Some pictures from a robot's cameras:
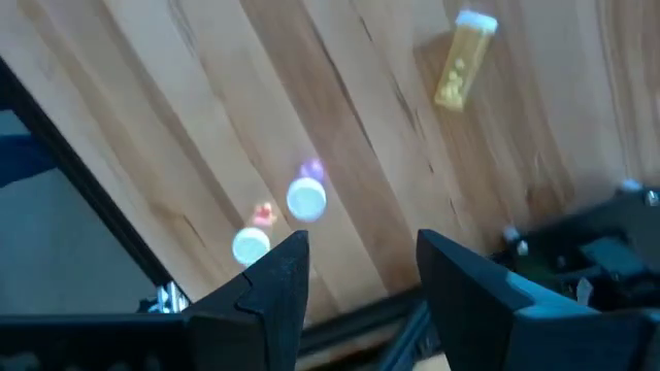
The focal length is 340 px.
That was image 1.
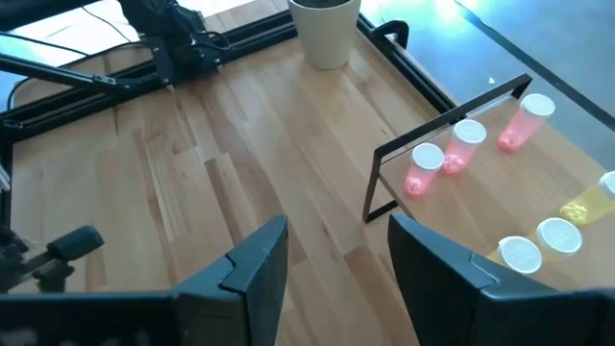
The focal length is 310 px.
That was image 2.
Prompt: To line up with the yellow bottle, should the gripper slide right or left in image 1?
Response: Right

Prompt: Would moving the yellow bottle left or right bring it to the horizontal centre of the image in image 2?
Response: Left

